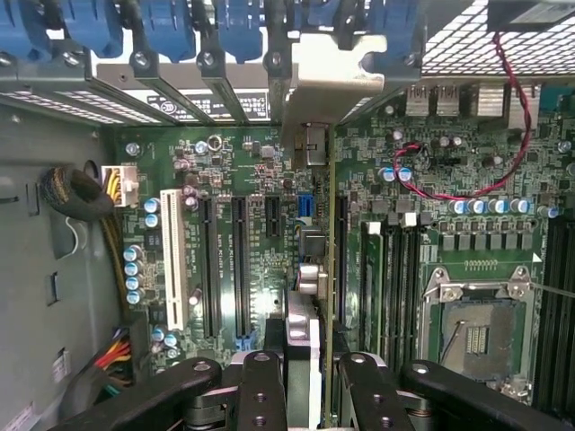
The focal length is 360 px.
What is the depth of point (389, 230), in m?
0.214
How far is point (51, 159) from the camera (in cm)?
16.5
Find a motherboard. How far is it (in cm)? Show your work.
Pixel: (436, 276)
Endpoints: (126, 266), (545, 245)
Apparent size = √((545 − 126)² + (266 − 245)²) = 420 px
Physical size ≈ 27.0 cm
Distance from the camera = focal length × physical size / apparent size = 360 × 27.0 / 420 = 23.1 cm
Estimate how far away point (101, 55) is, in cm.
9.9
